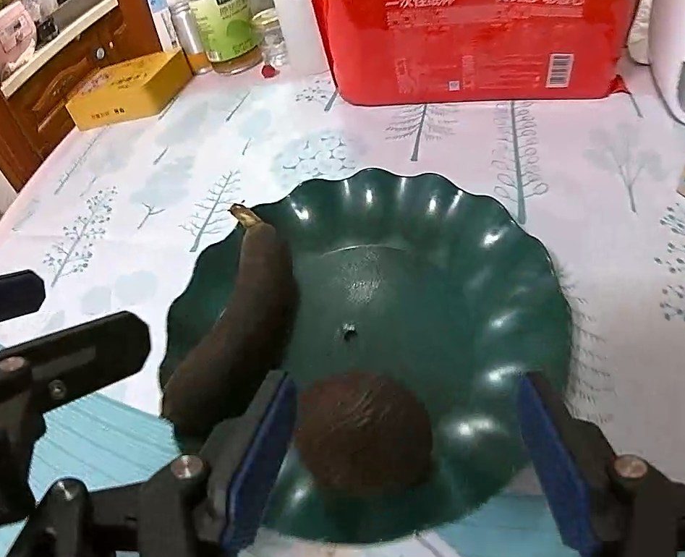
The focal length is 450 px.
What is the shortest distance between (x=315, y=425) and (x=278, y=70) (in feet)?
1.519

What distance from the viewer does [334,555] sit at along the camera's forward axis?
19.6cm

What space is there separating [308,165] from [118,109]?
0.339m

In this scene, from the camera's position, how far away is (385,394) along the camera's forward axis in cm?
18.6

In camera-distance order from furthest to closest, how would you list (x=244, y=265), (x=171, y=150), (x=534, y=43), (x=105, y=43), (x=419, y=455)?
(x=105, y=43)
(x=171, y=150)
(x=534, y=43)
(x=244, y=265)
(x=419, y=455)

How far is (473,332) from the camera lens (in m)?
0.245

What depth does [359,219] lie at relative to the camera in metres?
0.306

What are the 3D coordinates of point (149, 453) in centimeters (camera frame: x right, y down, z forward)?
(-12.7, 11.1, 25.1)

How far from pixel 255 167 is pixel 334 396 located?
0.266m

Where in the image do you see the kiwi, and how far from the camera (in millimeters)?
(362, 443), 171 millimeters

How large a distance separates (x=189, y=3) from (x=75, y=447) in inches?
19.37

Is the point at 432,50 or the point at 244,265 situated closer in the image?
the point at 244,265

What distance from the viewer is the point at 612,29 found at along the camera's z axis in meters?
0.287

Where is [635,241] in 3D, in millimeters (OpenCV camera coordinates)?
(204, -25, 259)

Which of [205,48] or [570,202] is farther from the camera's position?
[205,48]

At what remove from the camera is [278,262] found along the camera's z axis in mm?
278

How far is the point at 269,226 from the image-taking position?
0.294 meters

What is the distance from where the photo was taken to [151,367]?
0.946 feet
